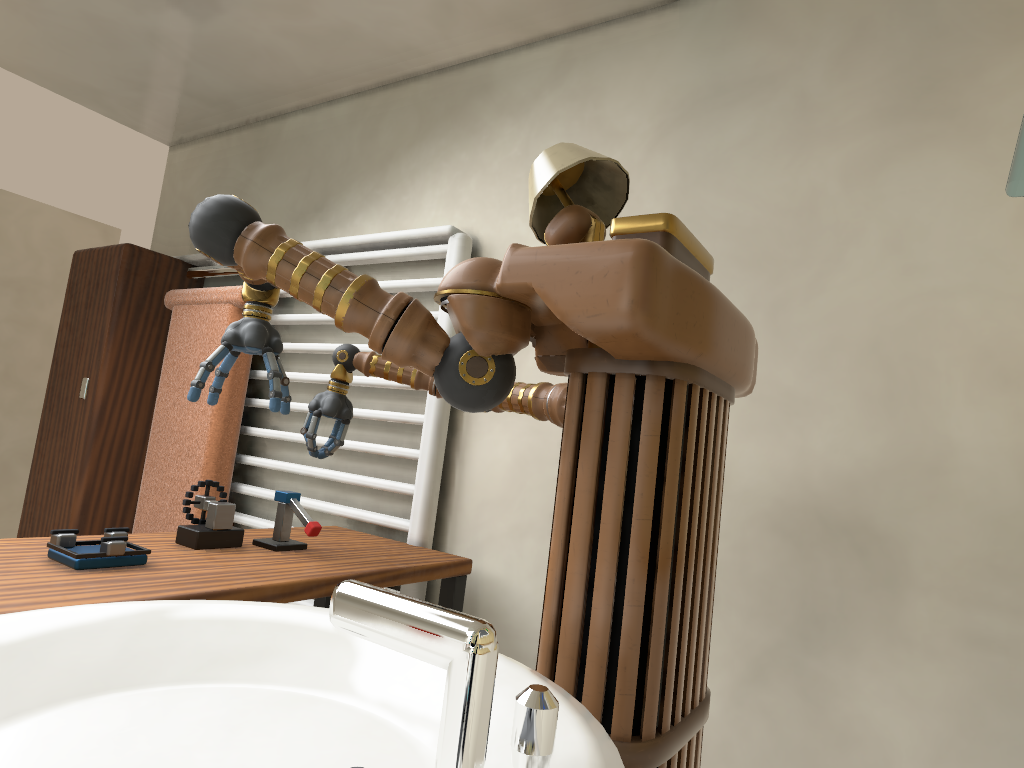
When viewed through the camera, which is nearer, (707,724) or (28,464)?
(707,724)

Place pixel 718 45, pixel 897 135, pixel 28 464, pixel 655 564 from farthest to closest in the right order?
pixel 28 464 → pixel 718 45 → pixel 897 135 → pixel 655 564

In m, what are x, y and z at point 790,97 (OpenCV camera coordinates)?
(0.789, -0.812, 1.825)

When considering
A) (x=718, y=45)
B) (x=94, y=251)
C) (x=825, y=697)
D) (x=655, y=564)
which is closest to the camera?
(x=655, y=564)

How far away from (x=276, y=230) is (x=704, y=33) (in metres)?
1.636

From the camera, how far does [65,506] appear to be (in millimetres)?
2907

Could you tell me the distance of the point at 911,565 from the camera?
1.504 meters

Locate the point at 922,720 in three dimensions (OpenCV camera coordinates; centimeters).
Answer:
(92.4, 75.7, 144.9)

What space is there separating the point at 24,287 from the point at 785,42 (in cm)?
562.4

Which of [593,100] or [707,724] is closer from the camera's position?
[707,724]

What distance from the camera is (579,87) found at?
7.297ft

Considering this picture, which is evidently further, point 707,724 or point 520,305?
point 707,724

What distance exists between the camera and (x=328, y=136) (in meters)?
2.936

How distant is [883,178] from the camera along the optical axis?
5.456 ft

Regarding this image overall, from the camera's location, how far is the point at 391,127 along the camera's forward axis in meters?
2.714

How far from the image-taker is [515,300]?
949 millimetres

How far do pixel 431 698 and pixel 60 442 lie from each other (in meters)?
3.041

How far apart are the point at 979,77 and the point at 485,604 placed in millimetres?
1995

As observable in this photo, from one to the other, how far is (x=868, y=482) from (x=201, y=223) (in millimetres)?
1548

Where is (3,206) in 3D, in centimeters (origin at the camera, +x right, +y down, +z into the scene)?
(-388.7, -135.7, 492.0)

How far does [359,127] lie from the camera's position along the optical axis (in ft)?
9.276

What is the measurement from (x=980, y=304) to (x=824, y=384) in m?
0.379

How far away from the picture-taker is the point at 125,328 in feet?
9.829
